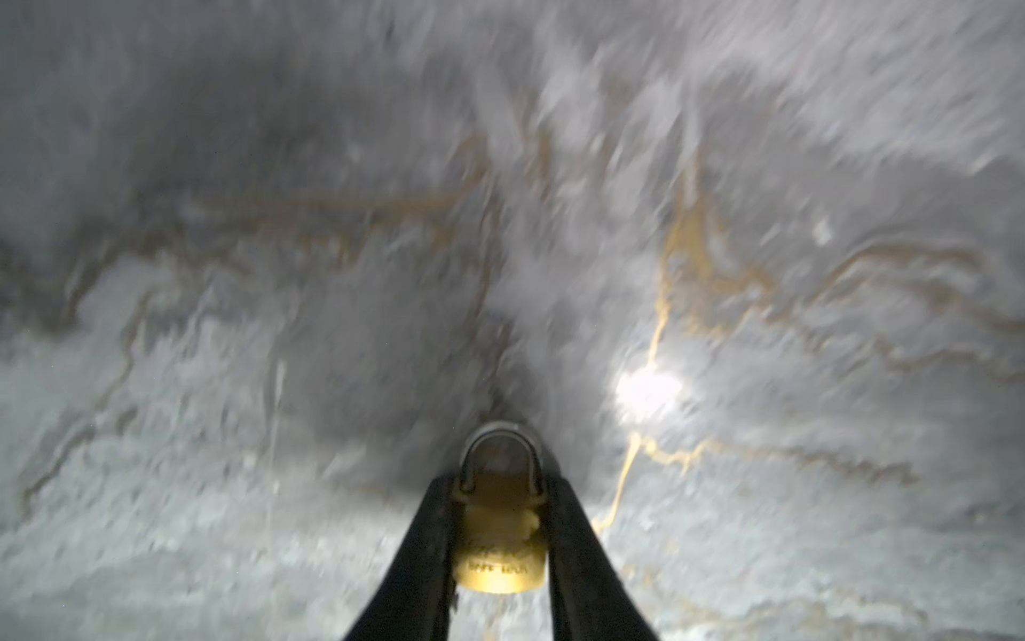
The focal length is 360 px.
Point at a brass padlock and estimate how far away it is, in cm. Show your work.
Pixel: (499, 553)
Endpoints: (463, 507), (539, 508)
Span in pixels = √((539 - 463)² + (508 - 507)²) = 76 px
True span ≈ 1.8 cm
Depth = focal length × true span / span in pixels = 360 × 1.8 / 76 = 8.5 cm
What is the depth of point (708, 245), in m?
0.08
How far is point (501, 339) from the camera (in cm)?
8.6
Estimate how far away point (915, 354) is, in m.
0.08
